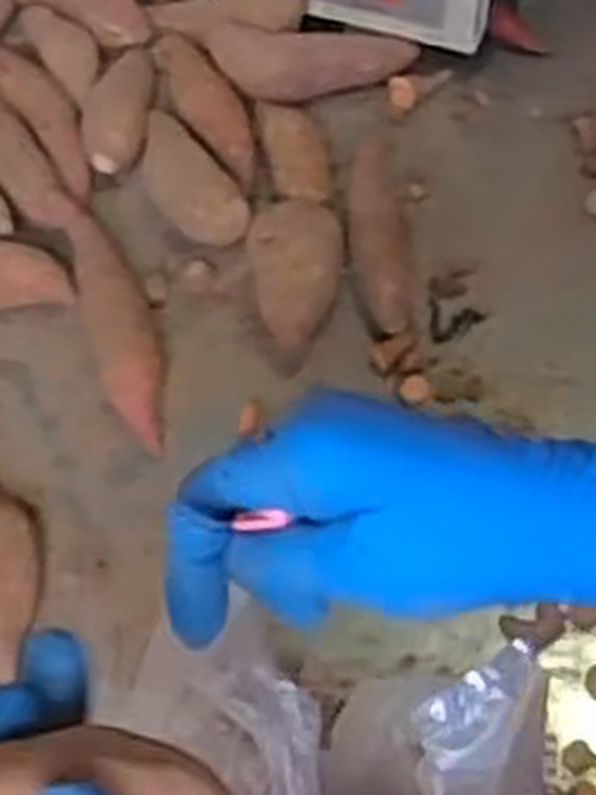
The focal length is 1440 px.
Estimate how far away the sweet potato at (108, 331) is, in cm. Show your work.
Edges: (82, 212), (158, 452)
Physical size ≈ 13.0 cm
Apparent size = √((158 - 82)² + (452 - 212)²) = 252 px
Depth = focal length · physical size / apparent size = 1440 · 13.0 / 252 = 74.3 cm
